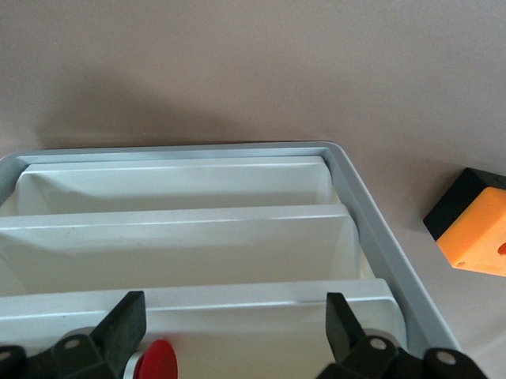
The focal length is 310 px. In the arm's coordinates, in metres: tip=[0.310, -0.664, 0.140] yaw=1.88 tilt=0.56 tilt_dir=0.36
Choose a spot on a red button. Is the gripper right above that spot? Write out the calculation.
Red button: pixel (156, 362)
Spot straight below the gripper: (236, 308)
Offset right in the image ≈ -0.045 m
Offset up in the image ≈ -0.021 m
Image right, in the arm's axes = (cos(yaw), sin(yaw)) = (cos(1.88), sin(1.88)) = (-0.304, 0.953)
Image up, in the arm's axes = (-sin(yaw), cos(yaw)) = (-0.953, -0.304)
Move = offset right × image right + offset up × image up = -0.045 × (-0.304, 0.953) + (-0.021) × (-0.953, -0.304) = (0.034, -0.037) m
Goal = tip + move = (0.310, -0.664) + (0.034, -0.037) = (0.344, -0.701) m
Length of the move = √(0.034² + (-0.037)²) = 0.050 m
Lined up (within 0.02 m)? 0.050 ≥ 0.02, so no
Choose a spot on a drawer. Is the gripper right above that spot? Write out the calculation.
Drawer: pixel (261, 294)
Spot straight below the gripper: (236, 308)
Offset right in the image ≈ 0.013 m
Offset up in the image ≈ 0.013 m
Image right, in the arm's axes = (cos(yaw), sin(yaw)) = (cos(1.88), sin(1.88)) = (-0.304, 0.953)
Image up, in the arm's axes = (-sin(yaw), cos(yaw)) = (-0.953, -0.304)
Move = offset right × image right + offset up × image up = 0.013 × (-0.304, 0.953) + 0.013 × (-0.953, -0.304) = (-0.016, 0.008) m
Goal = tip + move = (0.310, -0.664) + (-0.016, 0.008) = (0.294, -0.656) m
Length of the move = √((-0.016)² + 0.008²) = 0.018 m
Lined up (within 0.02 m)? 0.018 < 0.02, so yes
